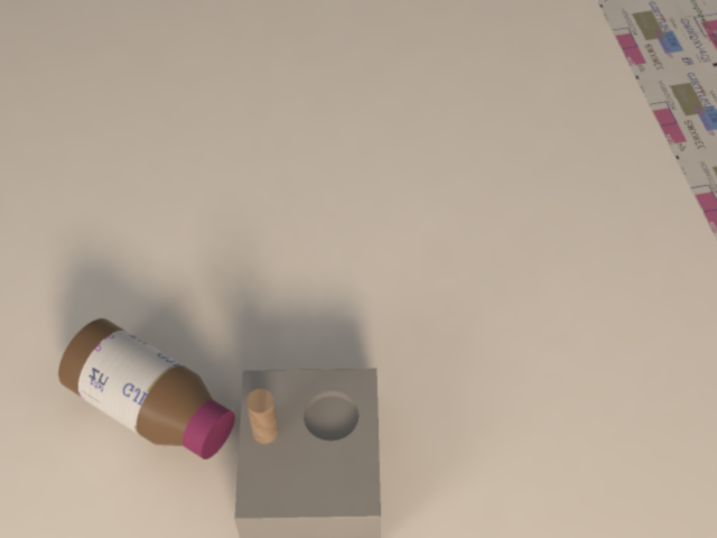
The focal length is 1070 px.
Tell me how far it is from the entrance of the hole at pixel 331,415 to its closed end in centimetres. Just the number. 0.6
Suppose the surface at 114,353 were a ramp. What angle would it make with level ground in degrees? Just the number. 3
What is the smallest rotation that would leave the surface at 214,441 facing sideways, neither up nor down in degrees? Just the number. 0
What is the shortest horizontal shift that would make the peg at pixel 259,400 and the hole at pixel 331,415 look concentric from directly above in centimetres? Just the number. 3.6
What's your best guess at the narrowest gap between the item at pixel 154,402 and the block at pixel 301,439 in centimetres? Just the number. 0.5
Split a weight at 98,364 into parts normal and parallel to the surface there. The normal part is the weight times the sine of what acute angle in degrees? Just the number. 66
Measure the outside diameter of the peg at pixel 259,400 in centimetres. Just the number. 1.4
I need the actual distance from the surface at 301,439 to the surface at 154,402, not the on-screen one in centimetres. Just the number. 8.2
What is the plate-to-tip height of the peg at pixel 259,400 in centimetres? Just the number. 3.5
